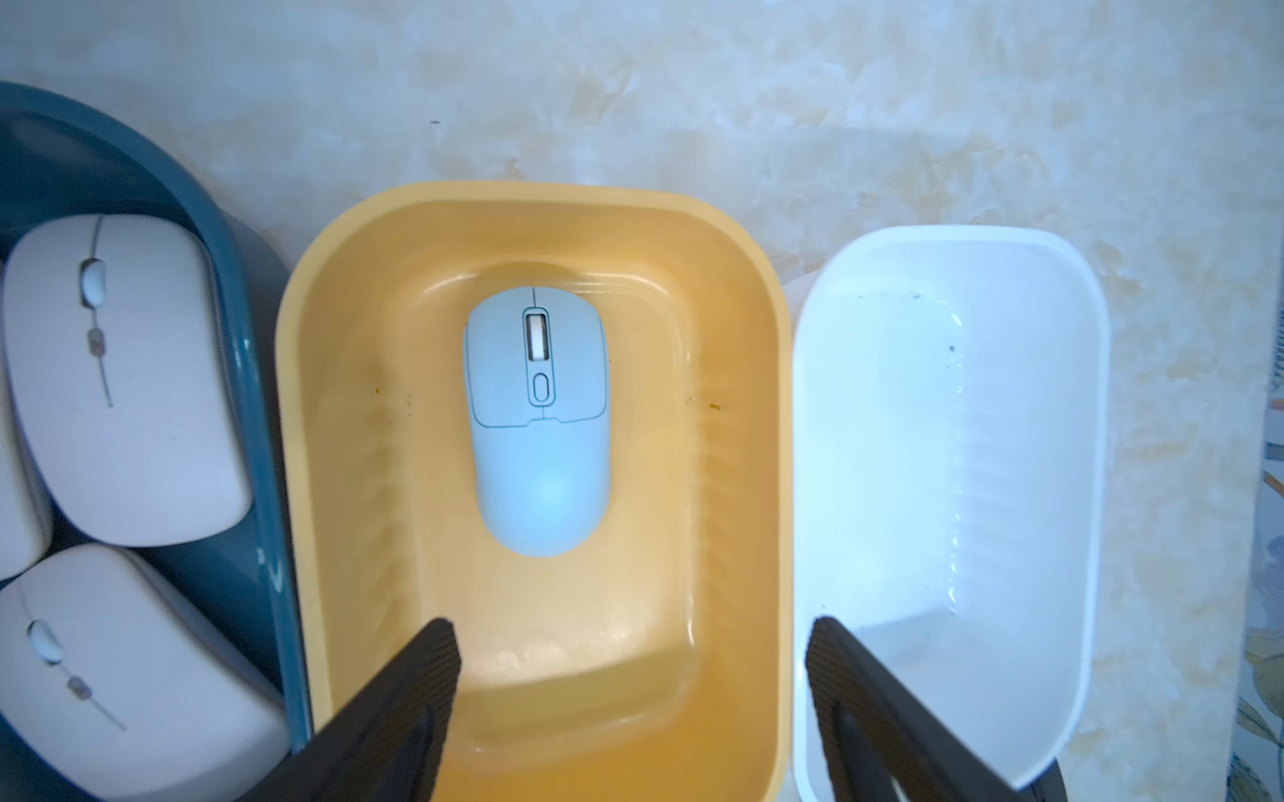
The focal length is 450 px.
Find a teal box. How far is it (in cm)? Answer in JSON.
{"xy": [237, 279], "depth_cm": 12.1}
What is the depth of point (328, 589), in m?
0.138
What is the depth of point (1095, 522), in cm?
21.0
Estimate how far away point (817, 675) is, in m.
0.092
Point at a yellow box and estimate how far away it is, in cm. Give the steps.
Position in the image: (529, 190)
Endpoints: (289, 491), (791, 491)
Size in the image = 791 − 289 = 502 px
Actual size ≈ 16.2 cm
Depth = focal length × actual size / size in the image = 450 × 16.2 / 502 = 14.5 cm
